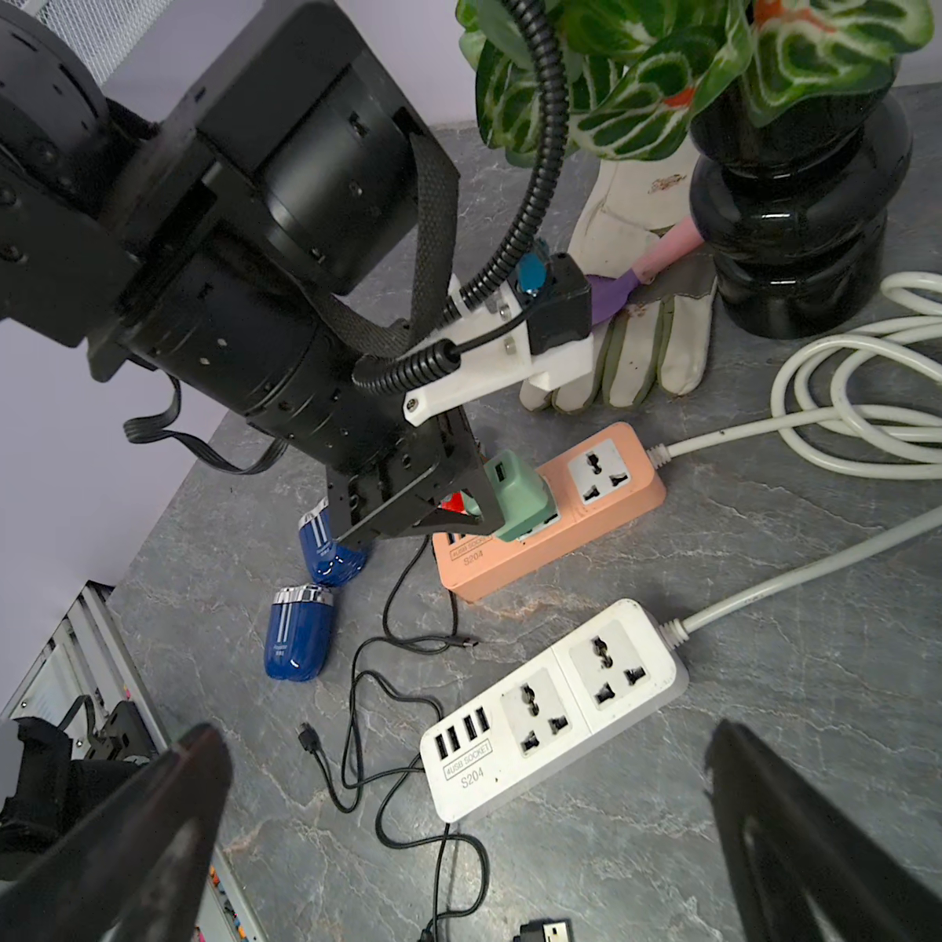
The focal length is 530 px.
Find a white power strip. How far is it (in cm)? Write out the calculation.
Position in the image: (611, 672)
Edges: (431, 792), (662, 639)
Apparent size = sqrt((662 - 431)**2 + (792 - 639)**2) = 277 px
Actual size ~ 15.8 cm
Depth = focal length * actual size / apparent size = 530 * 15.8 / 277 = 30.2 cm
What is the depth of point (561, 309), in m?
0.208
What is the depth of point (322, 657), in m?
0.426
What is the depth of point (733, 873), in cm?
8.5
